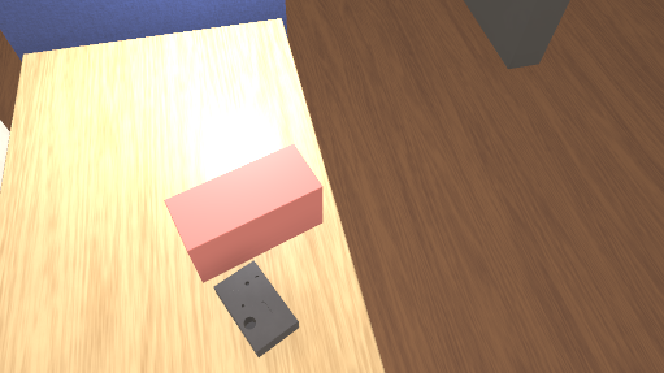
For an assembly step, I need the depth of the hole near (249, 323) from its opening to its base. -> 2.1 centimeters
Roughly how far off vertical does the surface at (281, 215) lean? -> 1°
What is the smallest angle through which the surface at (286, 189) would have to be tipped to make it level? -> 0°
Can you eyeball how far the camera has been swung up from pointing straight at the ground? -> 33°
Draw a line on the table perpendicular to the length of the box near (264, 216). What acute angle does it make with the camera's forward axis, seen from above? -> 30°
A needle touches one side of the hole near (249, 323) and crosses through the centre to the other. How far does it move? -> 1.7 centimeters
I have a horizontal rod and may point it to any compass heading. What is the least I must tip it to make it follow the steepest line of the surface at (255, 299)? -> 1°
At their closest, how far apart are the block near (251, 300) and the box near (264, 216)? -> 1.6 centimeters
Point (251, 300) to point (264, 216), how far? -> 11.8 centimeters
